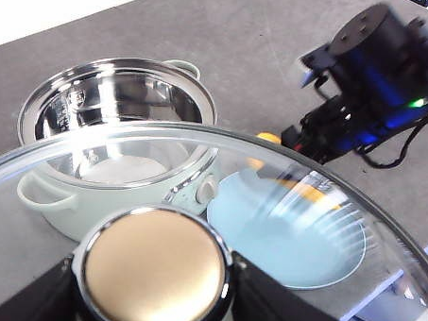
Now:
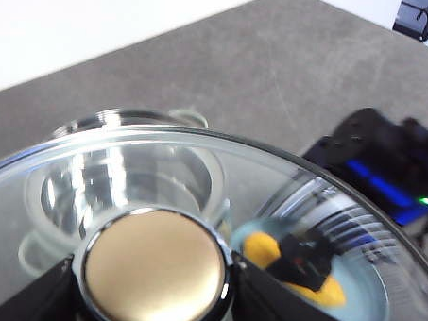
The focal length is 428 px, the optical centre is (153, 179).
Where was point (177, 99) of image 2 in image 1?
[171, 56]
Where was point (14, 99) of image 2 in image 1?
[10, 55]
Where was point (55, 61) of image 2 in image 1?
[50, 18]
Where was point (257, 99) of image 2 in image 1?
[250, 56]
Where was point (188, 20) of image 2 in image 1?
out of view
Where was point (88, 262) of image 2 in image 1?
moved
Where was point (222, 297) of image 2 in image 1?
moved
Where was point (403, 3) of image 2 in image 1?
out of view
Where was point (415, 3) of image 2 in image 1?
out of view
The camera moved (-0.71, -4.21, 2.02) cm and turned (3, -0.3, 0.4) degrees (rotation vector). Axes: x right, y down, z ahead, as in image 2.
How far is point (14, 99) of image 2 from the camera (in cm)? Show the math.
In image 1: (10, 55)
Lens distortion: small
Corrected for the turn = (10, 55) rotated by (-3, 0.3, -0.4) degrees = (14, 80)
Shift in y = 80 - 99 = -19 px
Pixels from centre = 80 - 179 = -99 px
Depth = (focal length · move down - pixels from centre · move ahead) / shift = (428 · (-4.21) - (-99) · 2.02) / (-19) = (-1801.88 - (-199.98)) / (-19) = -1601.9 / (-19) = 84.3 cm
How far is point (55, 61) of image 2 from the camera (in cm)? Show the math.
In image 1: (50, 18)
Lens distortion: small
Corrected for the turn = (50, 18) rotated by (-3, 0.3, -0.4) degrees = (53, 44)
Shift in y = 44 - 61 = -17 px
Pixels from centre = 44 - 179 = -135 px
Depth = (focal length · move down - pixels from centre · move ahead) / shift = (428 · (-4.21) - (-135) · 2.02) / (-17) = (-1801.88 - (-272.7)) / (-17) = -1529.18 / (-17) = 90.0 cm
